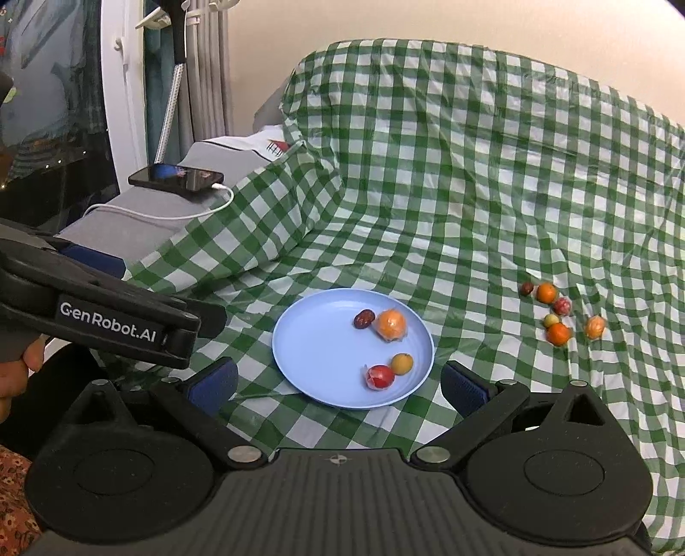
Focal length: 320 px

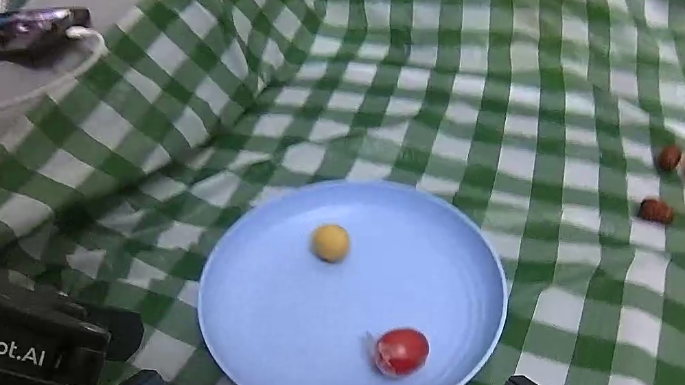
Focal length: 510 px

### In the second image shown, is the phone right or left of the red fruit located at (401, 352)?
Left

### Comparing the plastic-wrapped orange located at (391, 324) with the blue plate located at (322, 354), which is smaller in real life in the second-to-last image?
The plastic-wrapped orange

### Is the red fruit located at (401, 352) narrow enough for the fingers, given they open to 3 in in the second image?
Yep

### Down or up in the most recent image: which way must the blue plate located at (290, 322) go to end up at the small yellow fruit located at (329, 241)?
Up

